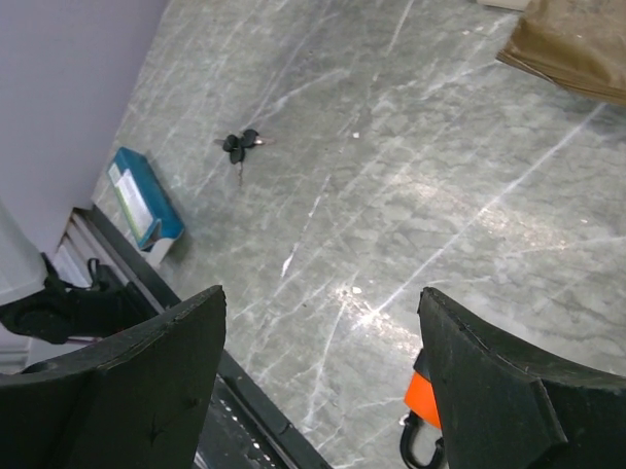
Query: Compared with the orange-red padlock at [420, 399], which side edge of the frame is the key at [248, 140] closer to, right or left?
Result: left
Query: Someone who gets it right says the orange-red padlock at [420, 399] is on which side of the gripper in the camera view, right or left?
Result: right
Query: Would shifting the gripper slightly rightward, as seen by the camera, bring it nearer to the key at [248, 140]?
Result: no
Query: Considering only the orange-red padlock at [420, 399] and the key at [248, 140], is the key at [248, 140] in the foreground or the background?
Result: the background
